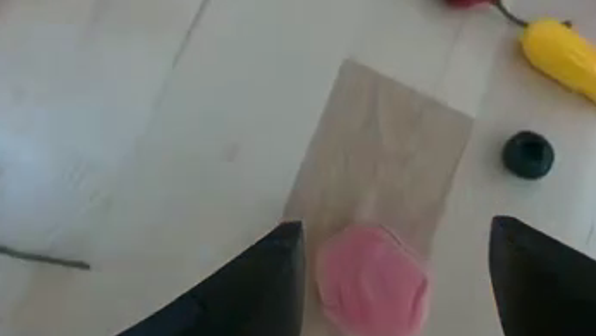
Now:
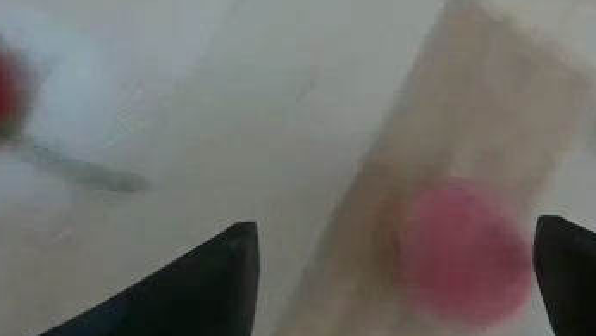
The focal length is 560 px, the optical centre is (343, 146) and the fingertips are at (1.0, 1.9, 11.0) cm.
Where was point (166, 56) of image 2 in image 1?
[103, 146]
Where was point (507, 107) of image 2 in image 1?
[401, 153]
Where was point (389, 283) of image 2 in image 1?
[316, 315]
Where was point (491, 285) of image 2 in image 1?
[401, 306]
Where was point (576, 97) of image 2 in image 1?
[459, 136]
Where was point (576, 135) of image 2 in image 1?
[463, 169]
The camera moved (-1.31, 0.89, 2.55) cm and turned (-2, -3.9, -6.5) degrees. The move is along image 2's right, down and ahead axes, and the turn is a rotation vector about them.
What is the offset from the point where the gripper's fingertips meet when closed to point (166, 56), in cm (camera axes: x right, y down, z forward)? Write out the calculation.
In image 1: (103, 146)
Lens distortion: small
Corrected for the turn = (103, 146) rotated by (2, 3.9, 6.5) degrees = (149, 102)
Parallax in y = 102 - 56 = 46 px
Pixels from centre = 102 - 146 = -44 px
Depth = (focal length * move down - pixels from centre * move ahead) / parallax = (560 * 0.89 - (-44) * 2.55) / 46 = (498.4 - (-112.2)) / 46 = 610.6 / 46 = 13.3 cm
Right of the camera = (x - centre x) * depth / focal length = (166 - 343) * 13.3 / 560 = -4.2 cm
Down from the camera = (y - centre y) * depth / focal length = (56 - 146) * 13.3 / 560 = -2.1 cm
Offset = (right, down, depth) - fingertips = (-4.2, -2.1, 13.3) - (1.0, 1.9, 11.0) = (-5.2, -4.0, 2.3) cm
Is that point where the fingertips would close? no
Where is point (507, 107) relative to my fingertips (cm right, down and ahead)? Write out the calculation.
In image 1: (401, 153)
Lens distortion: small
Corrected for the turn = (401, 153) rotated by (2, 3.9, 6.5) degrees = (440, 142)
Parallax in x = 440 - 507 = -67 px
Pixels from centre = 440 - 343 = 97 px
Depth = (focal length * move right - pixels from centre * move ahead) / parallax = (560 * (-1.31) - 97 * 2.55) / (-67) = (-733.6 - 247.35) / (-67) = -980.95 / (-67) = 14.6 cm
Right of the camera = (x - centre x) * depth / focal length = (507 - 343) * 14.6 / 560 = 4.3 cm
Down from the camera = (y - centre y) * depth / focal length = (107 - 146) * 14.6 / 560 = -1.0 cm
Offset = (right, down, depth) - fingertips = (4.3, -1.0, 14.6) - (1.0, 1.9, 11.0) = (3.3, -2.9, 3.6) cm
Is that point where the fingertips would close? no
